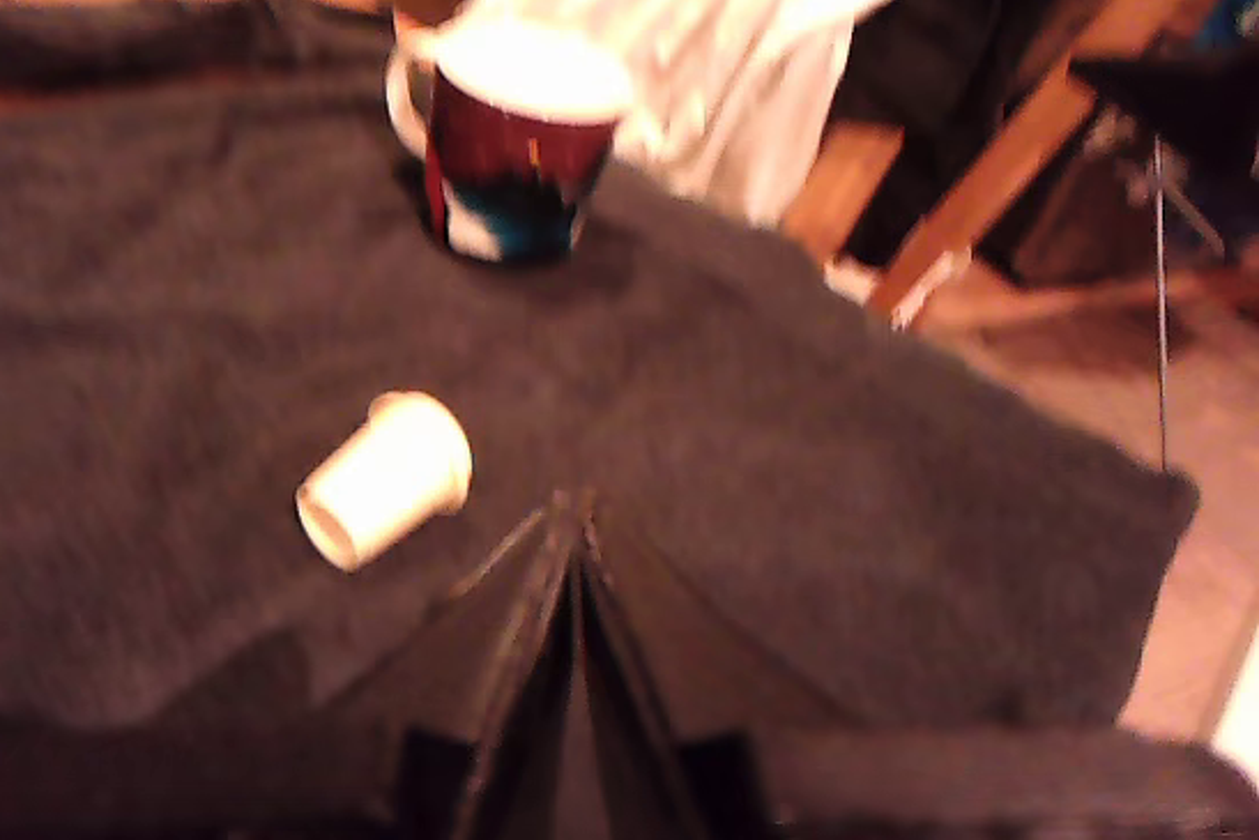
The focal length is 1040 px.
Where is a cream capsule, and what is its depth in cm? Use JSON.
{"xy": [387, 477], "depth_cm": 29.2}
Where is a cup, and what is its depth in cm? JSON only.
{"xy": [519, 139], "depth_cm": 40.0}
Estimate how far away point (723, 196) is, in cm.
67.8
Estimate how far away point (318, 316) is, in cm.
37.7
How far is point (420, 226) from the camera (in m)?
0.446
